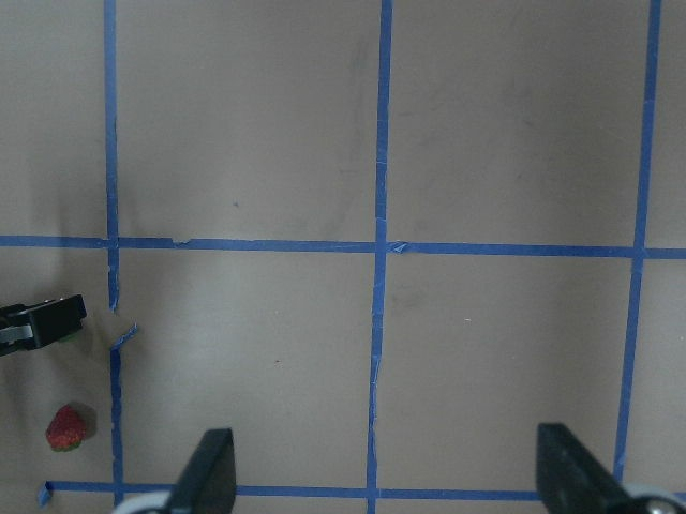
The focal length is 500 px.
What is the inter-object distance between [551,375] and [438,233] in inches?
6.75

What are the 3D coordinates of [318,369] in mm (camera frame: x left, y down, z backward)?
(24, 104, -467)

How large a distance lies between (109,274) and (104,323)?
4.7cm

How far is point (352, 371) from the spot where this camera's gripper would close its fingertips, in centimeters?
31.0

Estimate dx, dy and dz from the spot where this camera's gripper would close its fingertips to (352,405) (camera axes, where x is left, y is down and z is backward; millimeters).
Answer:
(5, 81, -309)

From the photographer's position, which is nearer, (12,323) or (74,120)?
(12,323)

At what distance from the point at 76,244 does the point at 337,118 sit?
26.4cm

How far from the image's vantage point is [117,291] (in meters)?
0.458

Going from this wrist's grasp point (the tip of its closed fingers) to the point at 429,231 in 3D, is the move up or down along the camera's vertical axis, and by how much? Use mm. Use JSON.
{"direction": "up", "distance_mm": 82}

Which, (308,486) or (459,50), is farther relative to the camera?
(308,486)

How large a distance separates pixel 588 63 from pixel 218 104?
0.331m

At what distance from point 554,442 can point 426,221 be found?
0.331 meters

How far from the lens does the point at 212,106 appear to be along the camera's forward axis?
44.3cm

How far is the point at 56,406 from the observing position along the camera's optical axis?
1.536 ft

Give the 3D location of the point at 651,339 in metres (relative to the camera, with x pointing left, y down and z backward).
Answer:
(-0.287, 0.076, -0.463)

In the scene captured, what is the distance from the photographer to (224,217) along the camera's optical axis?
453 mm

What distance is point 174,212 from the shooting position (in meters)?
0.452

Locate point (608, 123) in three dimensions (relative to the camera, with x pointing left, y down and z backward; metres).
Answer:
(-0.236, -0.121, -0.444)

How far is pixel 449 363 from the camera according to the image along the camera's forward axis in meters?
0.466

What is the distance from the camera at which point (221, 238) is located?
45.5 centimetres

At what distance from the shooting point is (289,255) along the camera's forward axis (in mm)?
456

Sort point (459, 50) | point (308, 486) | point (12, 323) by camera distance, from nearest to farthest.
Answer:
point (12, 323), point (459, 50), point (308, 486)

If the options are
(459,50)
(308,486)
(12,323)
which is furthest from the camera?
(308,486)

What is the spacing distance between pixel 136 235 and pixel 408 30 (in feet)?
1.000

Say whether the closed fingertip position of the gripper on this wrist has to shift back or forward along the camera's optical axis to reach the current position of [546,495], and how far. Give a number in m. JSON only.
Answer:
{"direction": "back", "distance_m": 0.021}

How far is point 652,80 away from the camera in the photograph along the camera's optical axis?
440mm
